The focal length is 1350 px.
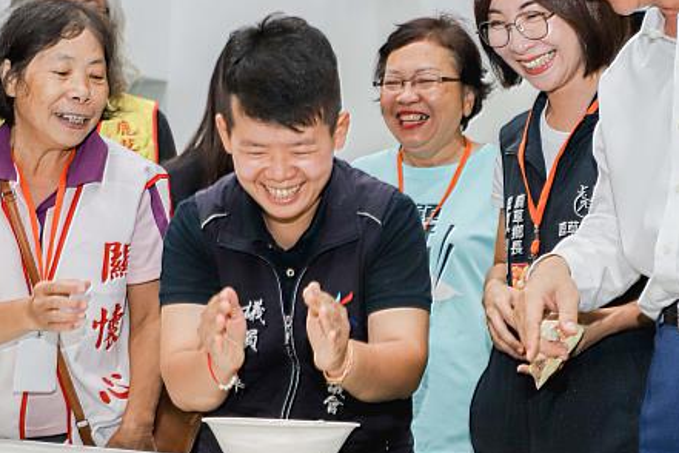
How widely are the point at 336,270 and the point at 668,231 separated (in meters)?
0.52

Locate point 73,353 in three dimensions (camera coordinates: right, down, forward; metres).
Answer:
(-0.45, 0.22, 2.30)

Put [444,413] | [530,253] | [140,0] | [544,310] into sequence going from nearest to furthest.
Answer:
[544,310]
[530,253]
[444,413]
[140,0]

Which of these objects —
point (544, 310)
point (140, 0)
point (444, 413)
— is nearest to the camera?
point (544, 310)

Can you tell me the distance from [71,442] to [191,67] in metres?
4.78

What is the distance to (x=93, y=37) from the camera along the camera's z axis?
250 cm

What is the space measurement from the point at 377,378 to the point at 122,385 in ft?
2.11

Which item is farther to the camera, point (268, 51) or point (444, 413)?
point (444, 413)

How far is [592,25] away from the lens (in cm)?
233

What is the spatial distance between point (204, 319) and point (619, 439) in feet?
2.16

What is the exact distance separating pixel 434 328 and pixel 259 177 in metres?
0.78

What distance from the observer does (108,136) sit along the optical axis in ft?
9.73

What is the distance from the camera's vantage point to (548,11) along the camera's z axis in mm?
2334

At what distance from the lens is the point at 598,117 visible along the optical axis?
2.08m

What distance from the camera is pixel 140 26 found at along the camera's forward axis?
680 centimetres

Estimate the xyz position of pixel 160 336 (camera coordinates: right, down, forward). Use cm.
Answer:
(-29, 18, 218)

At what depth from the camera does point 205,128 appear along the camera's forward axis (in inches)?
112

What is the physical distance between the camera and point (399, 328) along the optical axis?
1977 millimetres

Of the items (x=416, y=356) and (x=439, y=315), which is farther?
(x=439, y=315)

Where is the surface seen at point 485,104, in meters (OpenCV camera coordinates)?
(0.58, -0.48, 5.33)

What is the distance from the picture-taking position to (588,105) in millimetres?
2251

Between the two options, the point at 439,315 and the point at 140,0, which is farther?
the point at 140,0

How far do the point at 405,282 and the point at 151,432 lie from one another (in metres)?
0.58
